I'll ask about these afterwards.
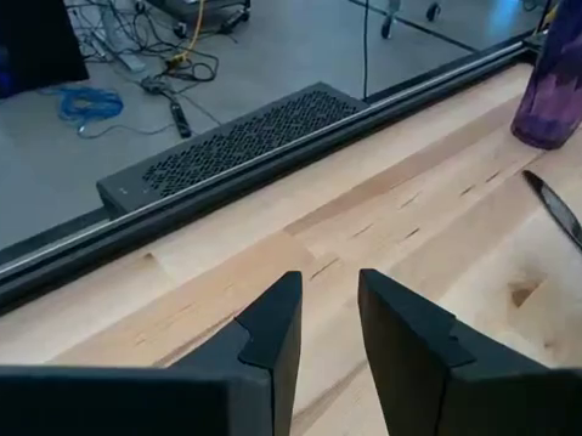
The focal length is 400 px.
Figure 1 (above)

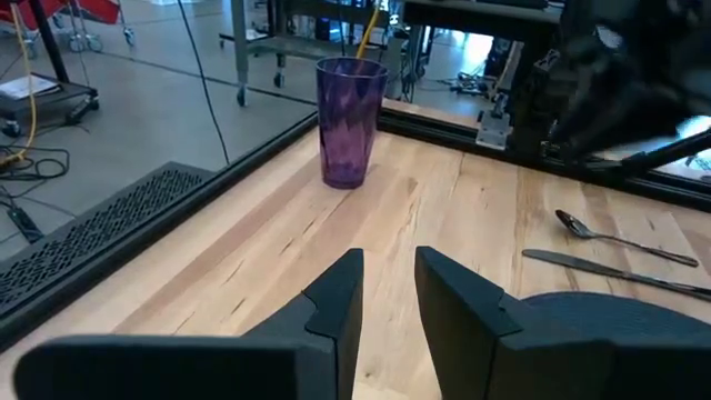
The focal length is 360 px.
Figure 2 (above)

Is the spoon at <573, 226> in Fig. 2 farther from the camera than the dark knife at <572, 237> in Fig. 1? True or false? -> True.
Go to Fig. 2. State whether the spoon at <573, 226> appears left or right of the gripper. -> Right.
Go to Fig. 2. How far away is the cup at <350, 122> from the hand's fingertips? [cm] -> 35 cm.
